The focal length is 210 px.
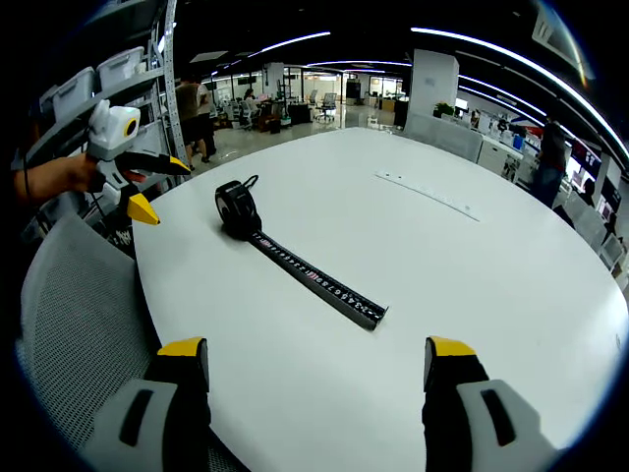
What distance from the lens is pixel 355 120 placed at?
436.0cm

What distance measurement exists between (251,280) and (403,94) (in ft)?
20.453

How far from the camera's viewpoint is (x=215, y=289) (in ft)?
0.839

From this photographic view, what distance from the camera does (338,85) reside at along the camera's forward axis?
5047 mm

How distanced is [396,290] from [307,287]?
0.117m

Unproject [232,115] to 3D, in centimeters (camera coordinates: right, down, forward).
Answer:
(-218.8, -326.6, 425.4)

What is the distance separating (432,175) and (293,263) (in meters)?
0.525

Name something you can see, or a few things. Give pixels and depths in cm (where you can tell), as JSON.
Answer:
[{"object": "mesh chair", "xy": [68, 315]}, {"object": "case", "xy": [236, 209], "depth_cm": 29.8}]

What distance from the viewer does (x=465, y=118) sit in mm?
3427

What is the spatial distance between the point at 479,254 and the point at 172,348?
0.434m

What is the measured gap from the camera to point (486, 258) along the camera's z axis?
11.45 inches

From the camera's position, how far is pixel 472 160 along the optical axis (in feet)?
2.494

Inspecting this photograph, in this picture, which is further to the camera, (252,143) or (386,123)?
(386,123)

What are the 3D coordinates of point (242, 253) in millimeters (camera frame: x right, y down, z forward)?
(-118, 15, 309)

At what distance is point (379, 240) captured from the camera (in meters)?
0.327

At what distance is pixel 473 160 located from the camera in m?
0.756

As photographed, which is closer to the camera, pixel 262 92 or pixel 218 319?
pixel 218 319

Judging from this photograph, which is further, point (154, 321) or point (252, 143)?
point (252, 143)
